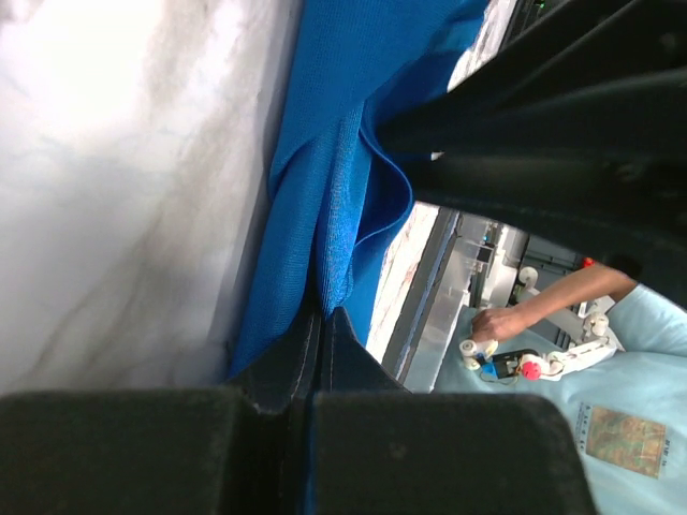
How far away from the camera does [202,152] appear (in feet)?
0.27

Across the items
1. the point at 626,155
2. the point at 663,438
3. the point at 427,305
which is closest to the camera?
the point at 626,155

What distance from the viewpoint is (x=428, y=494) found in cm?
2.9

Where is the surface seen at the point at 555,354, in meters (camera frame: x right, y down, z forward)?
(0.438, 0.193, 0.875)

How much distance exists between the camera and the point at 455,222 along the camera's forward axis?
16.77 inches

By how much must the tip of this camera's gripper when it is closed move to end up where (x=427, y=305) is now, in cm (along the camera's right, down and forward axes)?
(9.1, 2.6, 28.8)

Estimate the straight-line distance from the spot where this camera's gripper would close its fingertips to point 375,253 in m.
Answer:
0.03

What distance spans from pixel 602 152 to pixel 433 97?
0.212 feet

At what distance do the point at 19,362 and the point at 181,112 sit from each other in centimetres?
4.8

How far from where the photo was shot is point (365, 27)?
0.09m

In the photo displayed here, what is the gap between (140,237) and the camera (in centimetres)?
7.5

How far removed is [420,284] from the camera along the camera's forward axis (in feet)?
1.24

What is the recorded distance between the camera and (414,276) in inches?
13.70

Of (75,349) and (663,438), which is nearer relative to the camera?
(75,349)

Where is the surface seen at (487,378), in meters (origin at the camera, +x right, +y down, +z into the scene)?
(0.330, 0.269, 0.976)

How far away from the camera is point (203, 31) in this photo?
73 millimetres

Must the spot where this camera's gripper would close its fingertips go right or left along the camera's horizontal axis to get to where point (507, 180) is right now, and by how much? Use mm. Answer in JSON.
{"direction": "right", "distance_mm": 55}

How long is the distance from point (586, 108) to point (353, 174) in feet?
0.19

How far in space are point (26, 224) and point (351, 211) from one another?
3.17 inches

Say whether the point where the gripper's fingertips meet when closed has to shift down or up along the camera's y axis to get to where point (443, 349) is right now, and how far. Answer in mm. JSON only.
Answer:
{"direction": "down", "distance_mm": 152}

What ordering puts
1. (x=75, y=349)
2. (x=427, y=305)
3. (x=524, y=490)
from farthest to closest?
(x=427, y=305), (x=75, y=349), (x=524, y=490)

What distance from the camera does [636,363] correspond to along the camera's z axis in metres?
0.84

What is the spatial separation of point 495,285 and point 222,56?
44.36 inches

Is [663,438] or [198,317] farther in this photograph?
[663,438]

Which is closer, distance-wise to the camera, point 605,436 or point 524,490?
point 524,490

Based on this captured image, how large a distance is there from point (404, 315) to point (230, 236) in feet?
0.89

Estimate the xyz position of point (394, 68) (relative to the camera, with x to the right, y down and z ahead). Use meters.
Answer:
(0.012, -0.047, 0.100)
